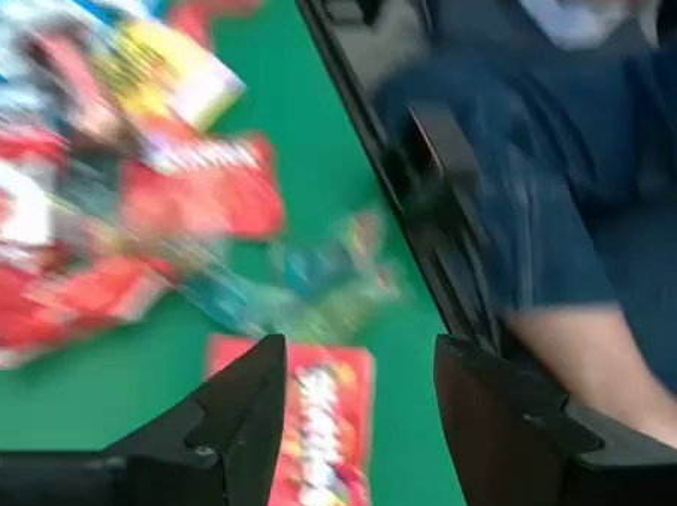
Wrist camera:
Let's figure out how wide the red packet seen at (199,187) is.
A. 3.2 in
B. 7.0 in
C. 15.2 in
A
